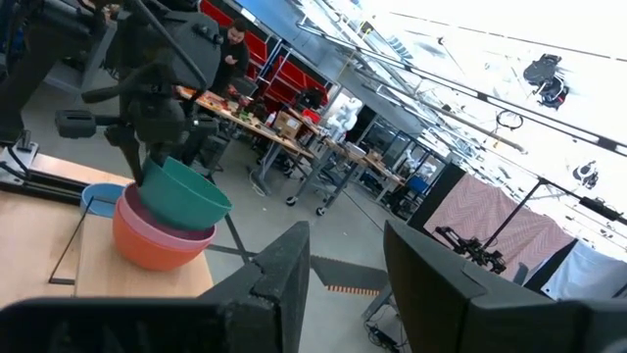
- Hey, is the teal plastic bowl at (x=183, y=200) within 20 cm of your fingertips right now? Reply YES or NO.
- NO
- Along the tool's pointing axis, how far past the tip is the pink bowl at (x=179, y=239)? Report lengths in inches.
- 11.0 in
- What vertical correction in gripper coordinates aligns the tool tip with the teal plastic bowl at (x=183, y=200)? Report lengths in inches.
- 4.8 in down
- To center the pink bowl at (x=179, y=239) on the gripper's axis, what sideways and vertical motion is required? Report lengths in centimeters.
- 19.6 cm to the left, 17.5 cm down
